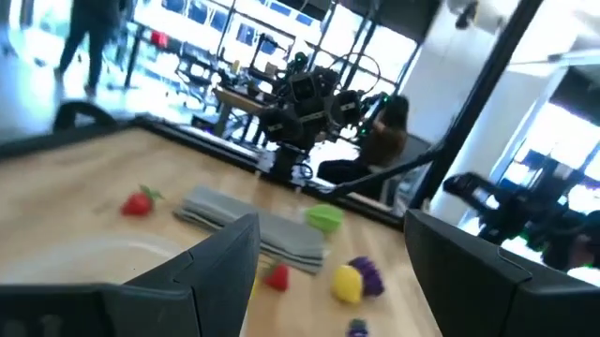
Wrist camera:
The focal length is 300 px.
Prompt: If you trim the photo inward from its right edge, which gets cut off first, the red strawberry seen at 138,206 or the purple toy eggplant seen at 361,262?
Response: the purple toy eggplant

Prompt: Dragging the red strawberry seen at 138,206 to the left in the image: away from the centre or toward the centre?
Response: away from the centre

